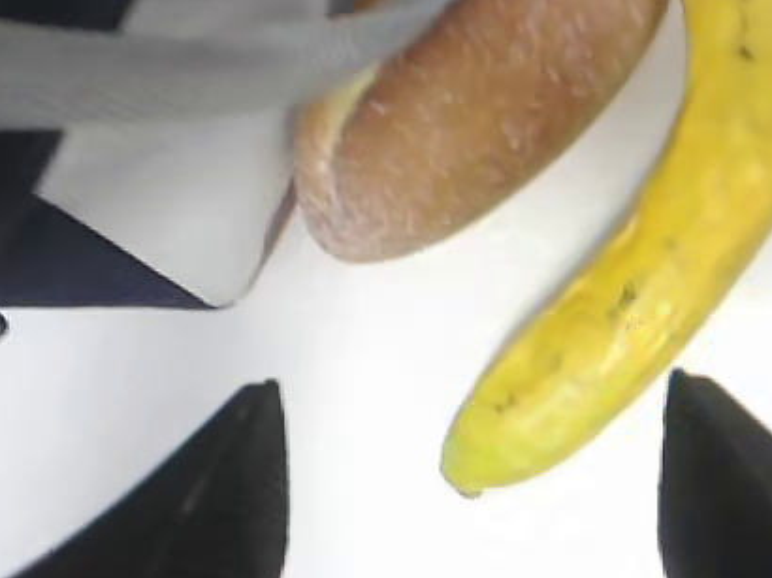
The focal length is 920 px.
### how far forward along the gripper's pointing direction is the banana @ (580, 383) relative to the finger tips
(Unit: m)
Roughly 0.109 m ahead of the tips.

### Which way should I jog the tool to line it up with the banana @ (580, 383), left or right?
Going by the photo, right.

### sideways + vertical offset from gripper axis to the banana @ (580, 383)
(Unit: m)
The gripper should go 0.031 m right and 0.061 m down.

